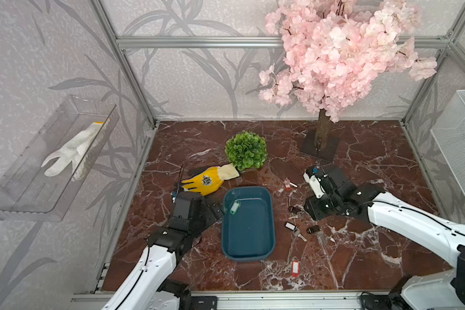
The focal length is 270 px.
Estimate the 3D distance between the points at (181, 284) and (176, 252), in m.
0.169
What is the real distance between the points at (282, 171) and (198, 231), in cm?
45.5
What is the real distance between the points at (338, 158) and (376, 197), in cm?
51.8
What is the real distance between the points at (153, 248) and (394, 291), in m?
0.580
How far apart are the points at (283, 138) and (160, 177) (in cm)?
52.5
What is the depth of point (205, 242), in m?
0.879
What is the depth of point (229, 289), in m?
0.794
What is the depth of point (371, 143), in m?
1.162
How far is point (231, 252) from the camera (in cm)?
84.8
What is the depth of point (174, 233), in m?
0.603
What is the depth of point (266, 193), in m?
0.923
